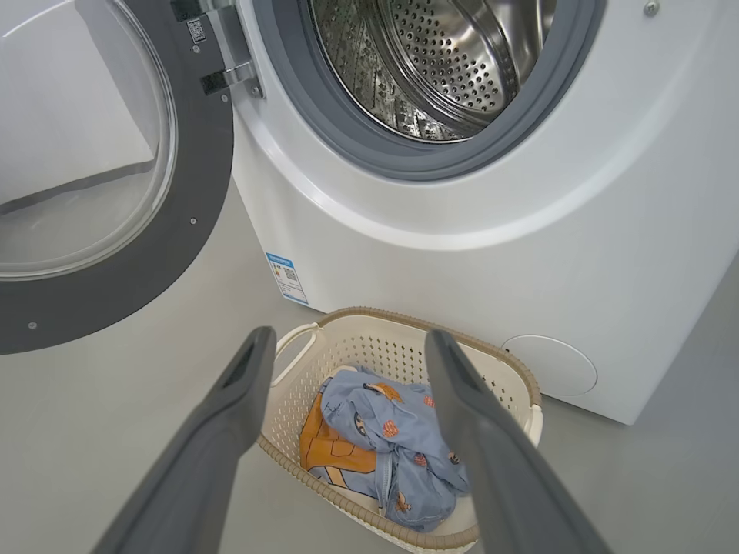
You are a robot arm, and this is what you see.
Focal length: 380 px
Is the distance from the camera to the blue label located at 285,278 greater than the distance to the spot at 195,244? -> yes
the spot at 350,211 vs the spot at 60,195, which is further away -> spot at 350,211
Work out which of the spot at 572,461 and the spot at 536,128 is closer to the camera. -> spot at 536,128
